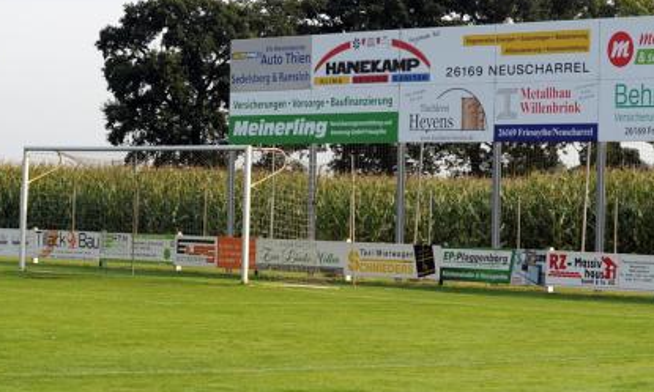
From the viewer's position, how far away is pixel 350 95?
152ft

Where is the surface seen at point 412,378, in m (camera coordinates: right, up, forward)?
(0.93, -2.01, 17.83)

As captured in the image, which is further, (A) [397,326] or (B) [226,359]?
(A) [397,326]

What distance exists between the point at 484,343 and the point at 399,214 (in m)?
22.3

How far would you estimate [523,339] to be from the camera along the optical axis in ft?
80.4

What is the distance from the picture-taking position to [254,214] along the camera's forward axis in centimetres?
5448

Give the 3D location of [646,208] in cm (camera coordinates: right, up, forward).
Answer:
(964, -38, 4897)

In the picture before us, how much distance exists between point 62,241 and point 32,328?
28260 millimetres

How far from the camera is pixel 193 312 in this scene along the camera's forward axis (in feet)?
96.4

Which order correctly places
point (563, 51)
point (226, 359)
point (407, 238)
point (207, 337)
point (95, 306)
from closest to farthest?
point (226, 359)
point (207, 337)
point (95, 306)
point (563, 51)
point (407, 238)

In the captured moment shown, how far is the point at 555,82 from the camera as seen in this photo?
42212 mm

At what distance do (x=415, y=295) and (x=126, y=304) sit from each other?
9366 millimetres

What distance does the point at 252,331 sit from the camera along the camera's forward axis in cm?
2478

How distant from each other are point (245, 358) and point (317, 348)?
6.39 ft

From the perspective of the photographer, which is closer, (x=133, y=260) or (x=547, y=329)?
(x=547, y=329)

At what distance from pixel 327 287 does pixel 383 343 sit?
19140mm

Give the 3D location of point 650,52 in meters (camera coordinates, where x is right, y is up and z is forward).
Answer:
(8.04, 3.57, 40.42)

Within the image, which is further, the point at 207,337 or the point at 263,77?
the point at 263,77

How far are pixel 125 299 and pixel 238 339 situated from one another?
1063 cm

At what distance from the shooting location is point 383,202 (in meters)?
55.4

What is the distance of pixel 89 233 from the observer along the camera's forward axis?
51477mm

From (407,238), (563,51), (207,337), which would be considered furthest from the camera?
(407,238)

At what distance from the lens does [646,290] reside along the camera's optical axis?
38.9m
